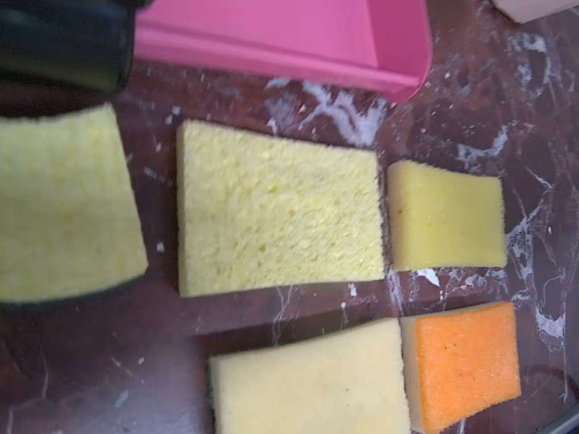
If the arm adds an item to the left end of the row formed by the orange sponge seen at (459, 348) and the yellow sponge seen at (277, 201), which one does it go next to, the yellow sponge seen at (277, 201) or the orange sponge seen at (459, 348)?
the yellow sponge
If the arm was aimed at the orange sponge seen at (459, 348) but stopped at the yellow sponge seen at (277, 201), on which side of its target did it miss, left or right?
left
